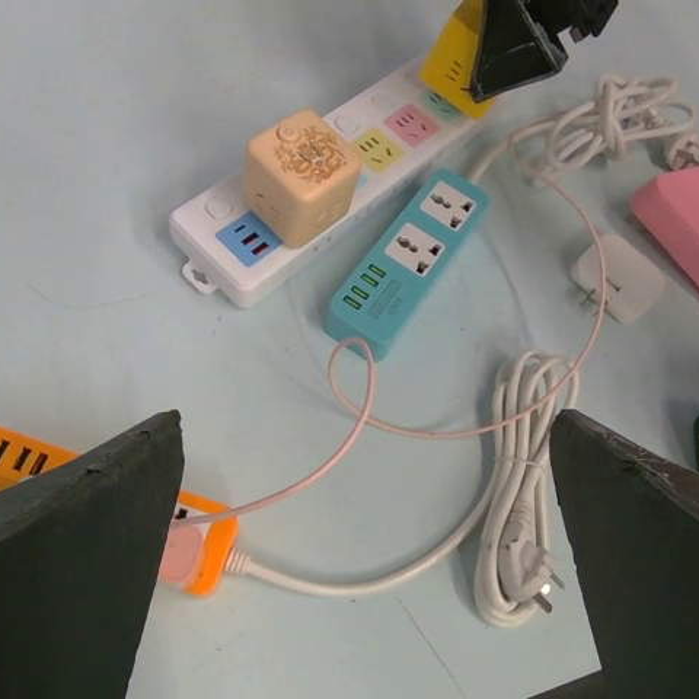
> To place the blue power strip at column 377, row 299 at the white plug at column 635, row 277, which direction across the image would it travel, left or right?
right
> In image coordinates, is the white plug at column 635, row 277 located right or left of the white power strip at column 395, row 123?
right
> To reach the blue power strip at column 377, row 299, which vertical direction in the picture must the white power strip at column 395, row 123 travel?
down
